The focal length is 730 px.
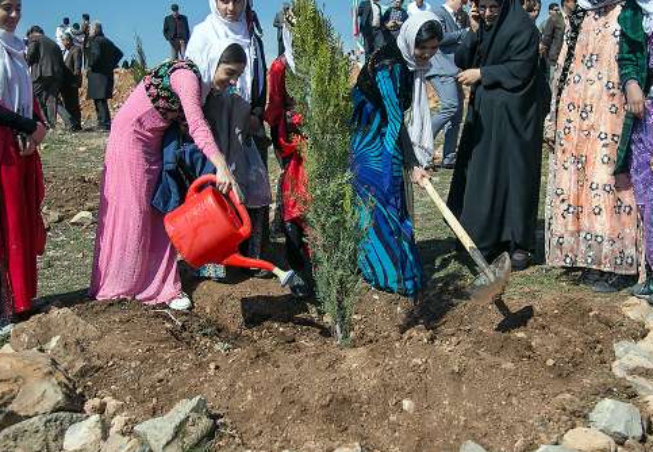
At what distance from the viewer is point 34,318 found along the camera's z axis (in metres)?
3.83

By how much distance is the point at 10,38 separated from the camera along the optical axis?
391cm

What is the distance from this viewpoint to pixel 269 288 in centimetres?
434

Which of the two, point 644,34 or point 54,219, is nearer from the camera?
point 644,34

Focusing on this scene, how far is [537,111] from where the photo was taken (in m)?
4.82

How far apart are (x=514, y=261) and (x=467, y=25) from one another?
27.0 ft

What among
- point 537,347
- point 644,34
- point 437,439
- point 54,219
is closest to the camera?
point 437,439

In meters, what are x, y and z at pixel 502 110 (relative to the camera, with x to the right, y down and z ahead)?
(1.13, -0.74, 4.72)

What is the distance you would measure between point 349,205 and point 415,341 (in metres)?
0.73

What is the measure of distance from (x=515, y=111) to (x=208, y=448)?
2981mm

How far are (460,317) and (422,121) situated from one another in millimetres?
1311

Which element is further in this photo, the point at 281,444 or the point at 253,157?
the point at 253,157

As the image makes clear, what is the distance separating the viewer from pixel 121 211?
165 inches

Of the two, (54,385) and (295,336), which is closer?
(54,385)

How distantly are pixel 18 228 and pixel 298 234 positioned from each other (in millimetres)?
1632

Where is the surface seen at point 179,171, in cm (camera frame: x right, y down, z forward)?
(-84, -31, 421)

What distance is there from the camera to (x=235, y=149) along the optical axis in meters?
4.60

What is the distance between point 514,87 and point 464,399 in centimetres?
239

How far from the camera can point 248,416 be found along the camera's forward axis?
3.01 m

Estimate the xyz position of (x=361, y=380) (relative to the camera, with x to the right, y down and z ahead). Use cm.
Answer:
(15, 65, 309)

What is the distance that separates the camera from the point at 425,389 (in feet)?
10.1

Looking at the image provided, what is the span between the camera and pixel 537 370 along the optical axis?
3229 mm

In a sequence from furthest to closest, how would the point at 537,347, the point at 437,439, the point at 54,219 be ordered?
the point at 54,219
the point at 537,347
the point at 437,439
